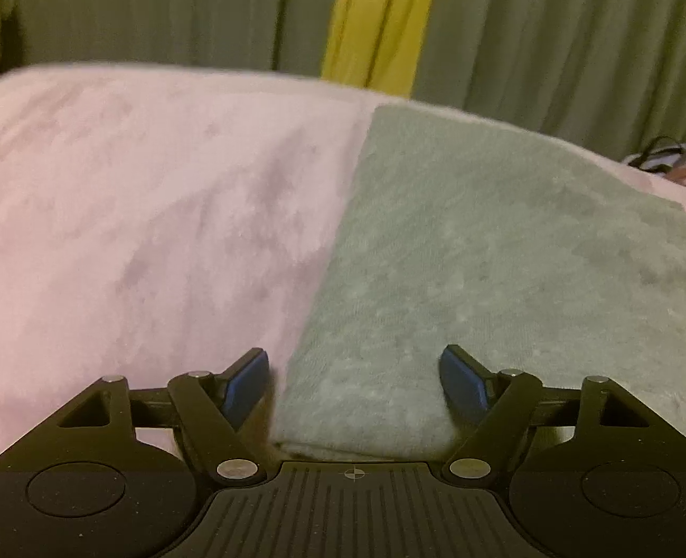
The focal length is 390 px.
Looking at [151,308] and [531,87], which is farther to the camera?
[531,87]

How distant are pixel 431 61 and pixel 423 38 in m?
0.07

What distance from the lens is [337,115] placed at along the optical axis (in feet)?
1.18

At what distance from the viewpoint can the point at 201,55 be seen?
1.01 metres

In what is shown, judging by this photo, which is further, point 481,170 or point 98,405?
point 481,170

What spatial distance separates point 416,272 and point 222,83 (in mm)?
352

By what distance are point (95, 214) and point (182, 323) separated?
4.77 inches

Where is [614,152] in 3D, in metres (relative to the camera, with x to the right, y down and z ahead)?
(0.889, -0.406, 1.032)

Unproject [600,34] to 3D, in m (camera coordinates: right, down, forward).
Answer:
(0.725, -0.687, 0.787)

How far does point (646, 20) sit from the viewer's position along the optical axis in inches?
27.71

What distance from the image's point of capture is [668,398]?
12.7cm

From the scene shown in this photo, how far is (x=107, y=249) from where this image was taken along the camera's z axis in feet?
0.72

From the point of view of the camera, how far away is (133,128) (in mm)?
315

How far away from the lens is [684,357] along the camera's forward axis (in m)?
0.16

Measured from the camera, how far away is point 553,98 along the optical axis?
959 mm

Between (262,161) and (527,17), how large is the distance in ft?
3.17

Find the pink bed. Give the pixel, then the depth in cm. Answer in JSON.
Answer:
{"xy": [114, 227], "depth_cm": 23.1}
